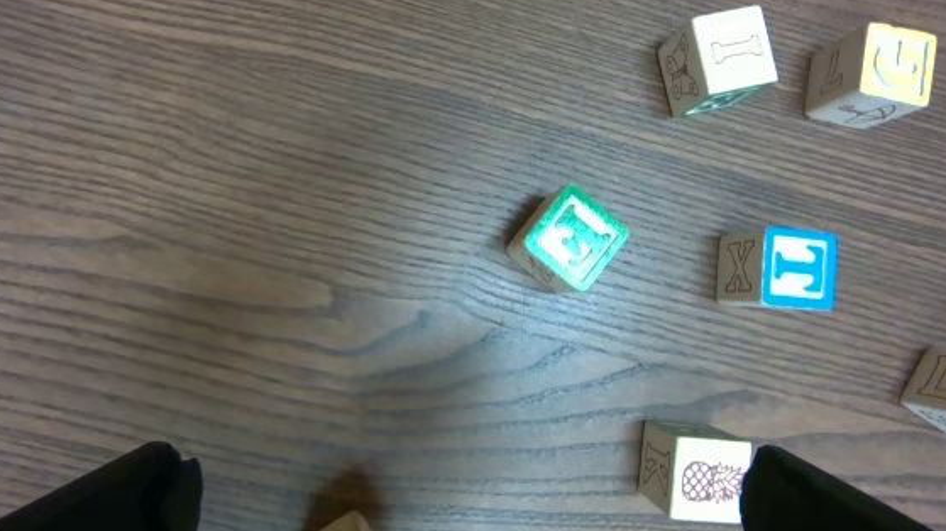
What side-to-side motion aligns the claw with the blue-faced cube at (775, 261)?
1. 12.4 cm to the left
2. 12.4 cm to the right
2. 12.4 cm to the right
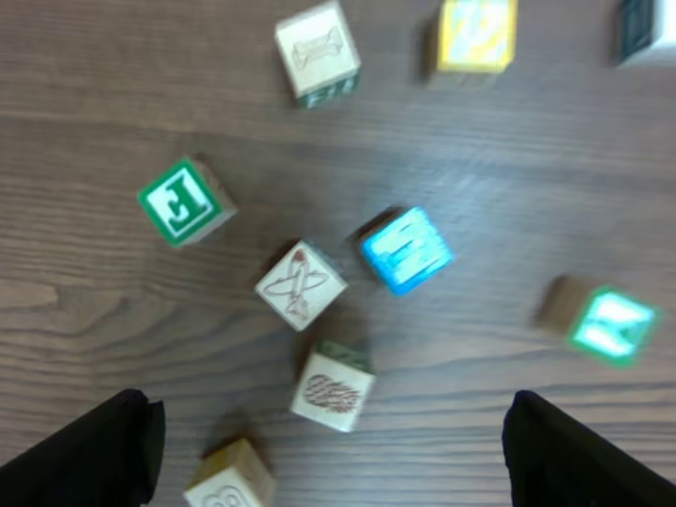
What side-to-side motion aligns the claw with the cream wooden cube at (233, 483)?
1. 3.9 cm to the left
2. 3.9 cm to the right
1. 3.9 cm to the left
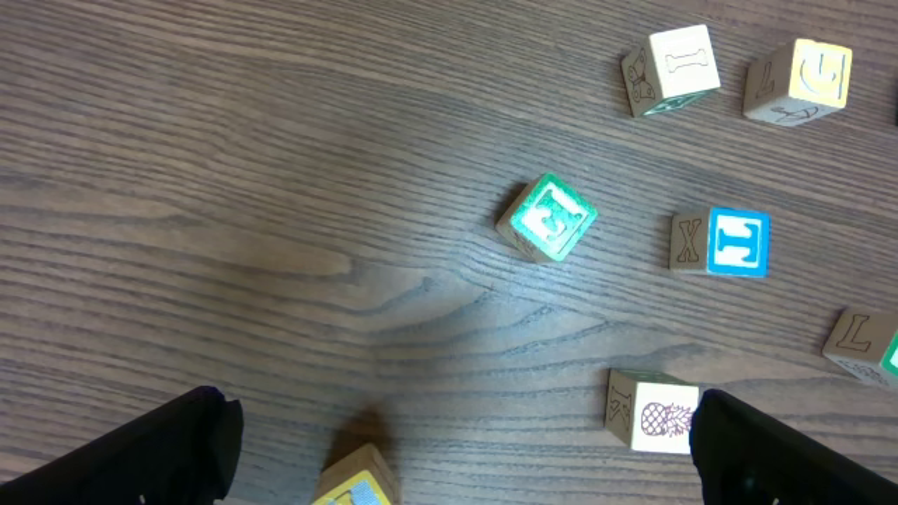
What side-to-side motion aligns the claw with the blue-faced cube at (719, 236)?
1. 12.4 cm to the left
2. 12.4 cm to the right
2. 12.4 cm to the right
